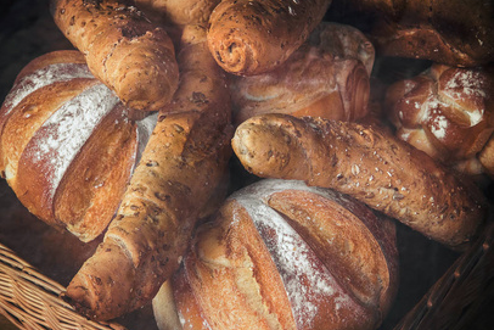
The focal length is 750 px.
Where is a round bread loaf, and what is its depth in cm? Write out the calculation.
Pixel: (68, 143)
Edge pixels: (46, 55), (93, 238)
Size in the image = √((93 − 46)² + (238 − 55)²) = 189 px
Real size ≈ 18.1 cm
Distance = focal length × real size / size in the image = 750 × 18.1 / 189 = 71.8 cm
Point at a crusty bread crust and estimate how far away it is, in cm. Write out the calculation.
Pixel: (364, 171)
Edge pixels: (240, 127), (483, 214)
Size in the image = √((483 − 240)² + (214 − 127)²) = 258 px
Real size ≈ 22.9 cm
Distance = focal length × real size / size in the image = 750 × 22.9 / 258 = 66.6 cm
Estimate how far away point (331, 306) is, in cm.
64.8
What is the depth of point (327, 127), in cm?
66.1
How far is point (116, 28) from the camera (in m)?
0.682
